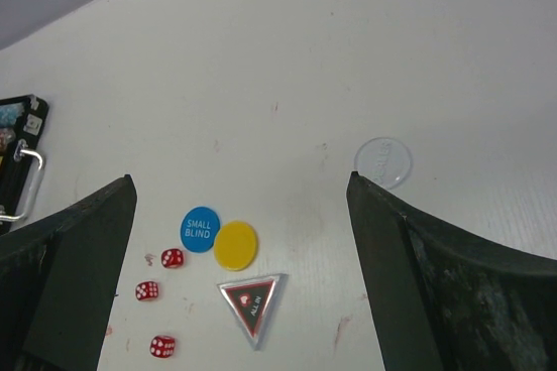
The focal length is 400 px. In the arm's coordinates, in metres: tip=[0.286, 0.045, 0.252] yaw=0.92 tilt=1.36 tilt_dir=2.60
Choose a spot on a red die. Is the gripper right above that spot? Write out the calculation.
Red die: at (163, 345)
Spot straight below the gripper: (381, 263)
Gap right in the image ≈ -0.226 m
Gap up in the image ≈ -0.064 m
Image right, in the arm's axes = (cos(yaw), sin(yaw)) = (cos(0.92), sin(0.92)) = (0.606, 0.796)
Image up, in the arm's axes = (-sin(yaw), cos(yaw)) = (-0.796, 0.606)
Move = gap right * image right + gap up * image up = -0.226 * (0.606, 0.796) + (-0.064) * (-0.796, 0.606) = (-0.086, -0.219) m
Goal = tip + move = (0.286, 0.045) + (-0.086, -0.219) = (0.200, -0.174) m
Distance to move = sqrt((-0.086)^2 + (-0.219)^2) = 0.235 m
Lined up (within 0.02 m)? 0.235 >= 0.02, so no
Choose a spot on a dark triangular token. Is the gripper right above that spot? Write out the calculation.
Dark triangular token: at (250, 297)
Spot straight below the gripper: (381, 263)
Gap right in the image ≈ -0.124 m
Gap up in the image ≈ -0.023 m
Image right, in the arm's axes = (cos(yaw), sin(yaw)) = (cos(0.92), sin(0.92)) = (0.606, 0.796)
Image up, in the arm's axes = (-sin(yaw), cos(yaw)) = (-0.796, 0.606)
Move = gap right * image right + gap up * image up = -0.124 * (0.606, 0.796) + (-0.023) * (-0.796, 0.606) = (-0.057, -0.113) m
Goal = tip + move = (0.286, 0.045) + (-0.057, -0.113) = (0.229, -0.068) m
Distance to move = sqrt((-0.057)^2 + (-0.113)^2) = 0.127 m
Lined up (within 0.02 m)? 0.127 >= 0.02, so no
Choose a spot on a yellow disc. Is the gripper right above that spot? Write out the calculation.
Yellow disc: at (237, 242)
Spot straight below the gripper: (381, 263)
Gap right in the image ≈ -0.141 m
Gap up in the image ≈ 0.031 m
Image right, in the arm's axes = (cos(yaw), sin(yaw)) = (cos(0.92), sin(0.92)) = (0.606, 0.796)
Image up, in the arm's axes = (-sin(yaw), cos(yaw)) = (-0.796, 0.606)
Move = gap right * image right + gap up * image up = -0.141 * (0.606, 0.796) + 0.031 * (-0.796, 0.606) = (-0.110, -0.093) m
Goal = tip + move = (0.286, 0.045) + (-0.110, -0.093) = (0.176, -0.048) m
Distance to move = sqrt((-0.110)^2 + (-0.093)^2) = 0.144 m
Lined up (within 0.02 m)? 0.144 >= 0.02, so no
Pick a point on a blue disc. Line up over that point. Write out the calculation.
Blue disc: at (201, 224)
Spot straight below the gripper: (381, 263)
Gap right in the image ≈ -0.186 m
Gap up in the image ≈ 0.056 m
Image right, in the arm's axes = (cos(yaw), sin(yaw)) = (cos(0.92), sin(0.92)) = (0.606, 0.796)
Image up, in the arm's axes = (-sin(yaw), cos(yaw)) = (-0.796, 0.606)
Move = gap right * image right + gap up * image up = -0.186 * (0.606, 0.796) + 0.056 * (-0.796, 0.606) = (-0.157, -0.114) m
Goal = tip + move = (0.286, 0.045) + (-0.157, -0.114) = (0.129, -0.069) m
Distance to move = sqrt((-0.157)^2 + (-0.114)^2) = 0.194 m
Lined up before the move (within 0.02 m)? 0.194 >= 0.02, so no
